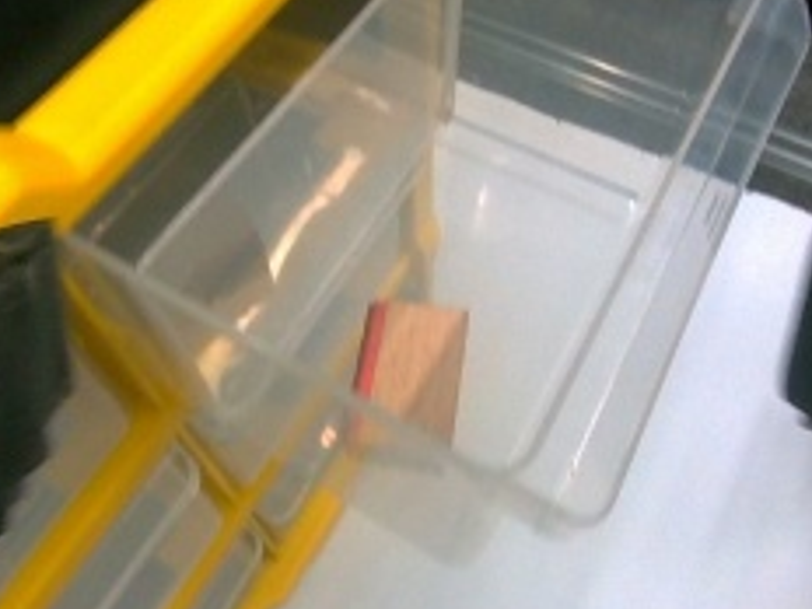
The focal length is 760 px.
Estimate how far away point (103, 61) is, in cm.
14.4
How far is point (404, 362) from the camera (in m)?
0.176
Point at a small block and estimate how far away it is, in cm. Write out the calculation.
Pixel: (411, 372)
Endpoints: (361, 358), (458, 372)
Apparent size = √((458 - 361)² + (372 - 358)²) = 98 px
Actual size ≈ 2.4 cm
Depth = focal length · actual size / apparent size = 760 · 2.4 / 98 = 18.6 cm
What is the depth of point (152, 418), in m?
0.184
